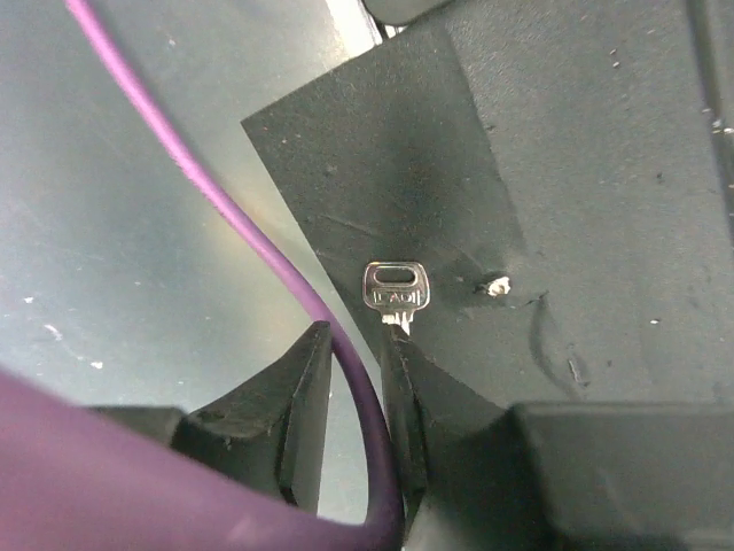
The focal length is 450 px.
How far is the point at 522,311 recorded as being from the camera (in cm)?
17.3

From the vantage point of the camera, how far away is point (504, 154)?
0.489ft

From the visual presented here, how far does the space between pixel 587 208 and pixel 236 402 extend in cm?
13.0

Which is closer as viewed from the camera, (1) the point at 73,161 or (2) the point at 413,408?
(2) the point at 413,408

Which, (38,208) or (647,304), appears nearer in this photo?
(647,304)

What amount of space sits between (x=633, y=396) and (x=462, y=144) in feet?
0.408

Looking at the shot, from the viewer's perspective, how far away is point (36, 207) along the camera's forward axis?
196 mm

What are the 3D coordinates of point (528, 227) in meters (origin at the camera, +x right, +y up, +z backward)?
(0.057, 0.016, -0.158)

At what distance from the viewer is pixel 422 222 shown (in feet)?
0.538

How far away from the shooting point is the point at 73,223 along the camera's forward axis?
7.71 inches

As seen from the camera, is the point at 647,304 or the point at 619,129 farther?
the point at 647,304

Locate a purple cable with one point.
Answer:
(229, 218)

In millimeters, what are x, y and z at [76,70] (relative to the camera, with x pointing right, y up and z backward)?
(-107, 75, -166)

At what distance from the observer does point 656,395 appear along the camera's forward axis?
0.180 metres

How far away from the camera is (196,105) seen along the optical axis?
0.536 feet

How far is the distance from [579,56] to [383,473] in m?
0.129

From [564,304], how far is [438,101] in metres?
0.088

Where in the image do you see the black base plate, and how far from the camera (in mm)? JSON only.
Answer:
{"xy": [574, 138], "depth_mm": 143}

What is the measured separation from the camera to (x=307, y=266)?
0.184 meters
